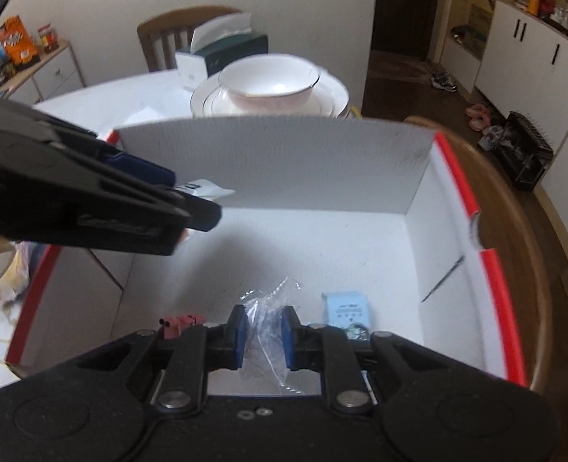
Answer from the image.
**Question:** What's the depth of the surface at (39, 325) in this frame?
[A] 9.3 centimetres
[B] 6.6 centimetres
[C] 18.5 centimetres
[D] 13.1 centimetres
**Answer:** [D] 13.1 centimetres

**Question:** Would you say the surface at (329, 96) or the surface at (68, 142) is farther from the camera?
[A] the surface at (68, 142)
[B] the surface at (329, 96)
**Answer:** [B] the surface at (329, 96)

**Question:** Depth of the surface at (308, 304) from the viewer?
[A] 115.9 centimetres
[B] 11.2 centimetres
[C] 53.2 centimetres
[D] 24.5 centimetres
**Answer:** [D] 24.5 centimetres

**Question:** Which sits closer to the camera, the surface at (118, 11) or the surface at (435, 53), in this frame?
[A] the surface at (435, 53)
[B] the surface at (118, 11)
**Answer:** [B] the surface at (118, 11)

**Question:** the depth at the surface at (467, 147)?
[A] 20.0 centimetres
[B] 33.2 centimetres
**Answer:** [B] 33.2 centimetres

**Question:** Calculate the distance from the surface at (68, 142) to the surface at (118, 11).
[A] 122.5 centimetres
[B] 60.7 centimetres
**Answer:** [A] 122.5 centimetres

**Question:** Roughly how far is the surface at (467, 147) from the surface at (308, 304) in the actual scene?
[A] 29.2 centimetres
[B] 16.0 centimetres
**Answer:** [A] 29.2 centimetres

